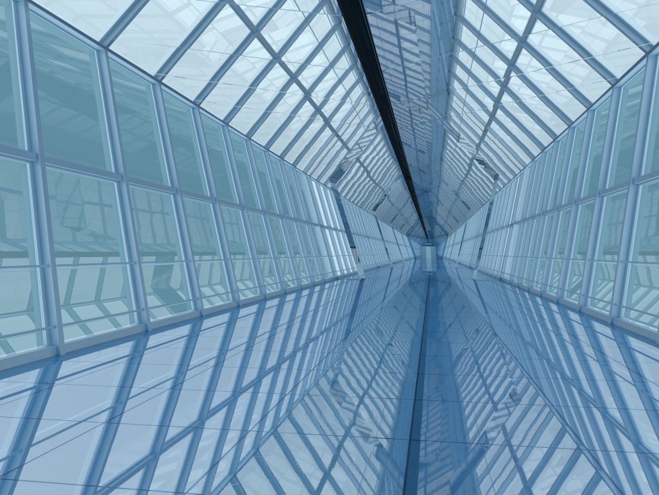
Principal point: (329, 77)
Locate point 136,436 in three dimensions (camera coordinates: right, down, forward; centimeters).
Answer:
(-119, 221, 336)

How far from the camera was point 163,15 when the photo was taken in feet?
23.5

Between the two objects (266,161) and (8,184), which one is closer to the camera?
(266,161)

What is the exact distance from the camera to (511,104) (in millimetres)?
11419

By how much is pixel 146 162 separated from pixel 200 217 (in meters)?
7.67

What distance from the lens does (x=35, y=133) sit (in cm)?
695

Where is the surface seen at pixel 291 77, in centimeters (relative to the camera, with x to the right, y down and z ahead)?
(-63, -1, 892)

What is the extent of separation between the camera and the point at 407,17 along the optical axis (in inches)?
246

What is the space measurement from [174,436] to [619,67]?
9757 mm

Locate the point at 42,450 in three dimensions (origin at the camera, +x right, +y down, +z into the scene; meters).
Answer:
(-1.65, 2.14, 3.13)

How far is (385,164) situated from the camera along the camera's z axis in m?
16.6

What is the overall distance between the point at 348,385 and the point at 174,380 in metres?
1.54

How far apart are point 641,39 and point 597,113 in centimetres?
2262

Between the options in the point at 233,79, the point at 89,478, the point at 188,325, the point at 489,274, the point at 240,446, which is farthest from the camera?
the point at 489,274

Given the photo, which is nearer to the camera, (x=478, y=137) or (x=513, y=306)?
(x=513, y=306)

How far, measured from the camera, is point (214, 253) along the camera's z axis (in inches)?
1157

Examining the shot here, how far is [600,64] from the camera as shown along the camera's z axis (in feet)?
32.2

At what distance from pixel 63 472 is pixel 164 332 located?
523 cm

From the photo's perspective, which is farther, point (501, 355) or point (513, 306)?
point (513, 306)

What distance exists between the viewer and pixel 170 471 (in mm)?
2821

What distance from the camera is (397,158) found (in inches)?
610

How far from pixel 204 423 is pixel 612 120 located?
34.3 ft

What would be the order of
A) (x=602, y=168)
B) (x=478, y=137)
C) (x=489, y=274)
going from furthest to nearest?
(x=489, y=274) → (x=478, y=137) → (x=602, y=168)
